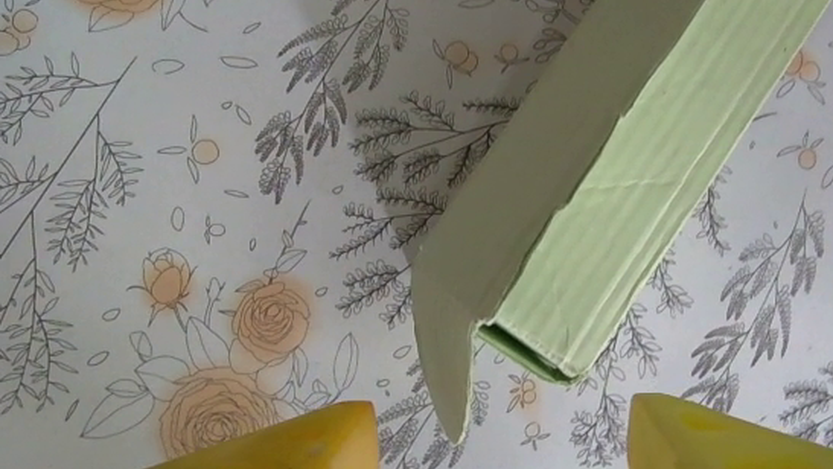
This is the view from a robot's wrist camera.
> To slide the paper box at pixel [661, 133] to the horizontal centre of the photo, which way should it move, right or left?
Left.
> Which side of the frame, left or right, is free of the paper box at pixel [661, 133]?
Left.
